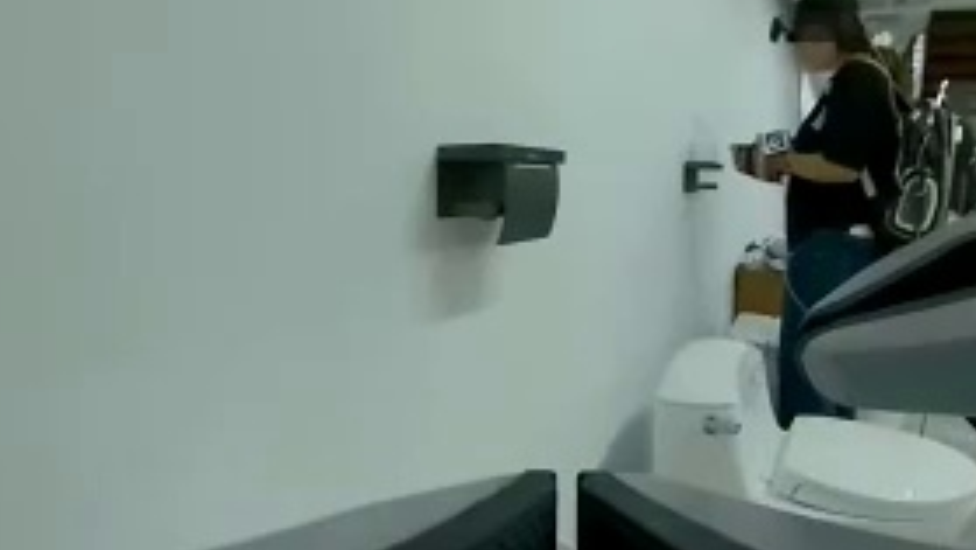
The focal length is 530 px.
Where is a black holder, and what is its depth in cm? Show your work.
Location: (508, 187)
Opposite edges: (501, 145), (501, 243)
Apparent size = 243 - 145 = 98 px
True size ≈ 12.5 cm
Depth = focal length × true size / apparent size = 530 × 12.5 / 98 = 67.6 cm
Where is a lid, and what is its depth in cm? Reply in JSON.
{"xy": [834, 467], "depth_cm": 98.7}
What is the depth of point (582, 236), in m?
1.07
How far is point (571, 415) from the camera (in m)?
1.05
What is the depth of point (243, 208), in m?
0.47
